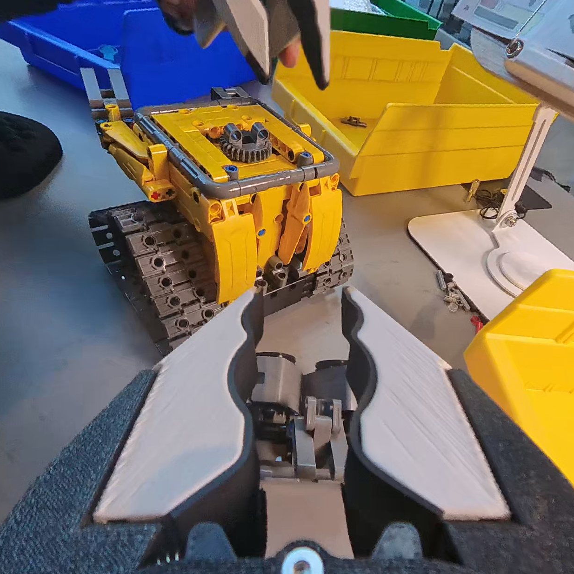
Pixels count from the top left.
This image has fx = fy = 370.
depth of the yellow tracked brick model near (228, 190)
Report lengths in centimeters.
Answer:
Around 18.8 centimeters.
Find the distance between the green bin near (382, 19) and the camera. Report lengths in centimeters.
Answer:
The depth is 64.1 centimeters.
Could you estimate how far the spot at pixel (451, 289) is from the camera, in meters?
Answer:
Estimated at 0.336 meters.
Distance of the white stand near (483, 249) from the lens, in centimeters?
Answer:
That's 39.0 centimeters.
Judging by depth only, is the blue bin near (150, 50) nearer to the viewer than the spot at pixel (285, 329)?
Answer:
no
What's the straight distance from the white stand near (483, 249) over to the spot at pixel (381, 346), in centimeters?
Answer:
Looks like 34.8 centimeters.
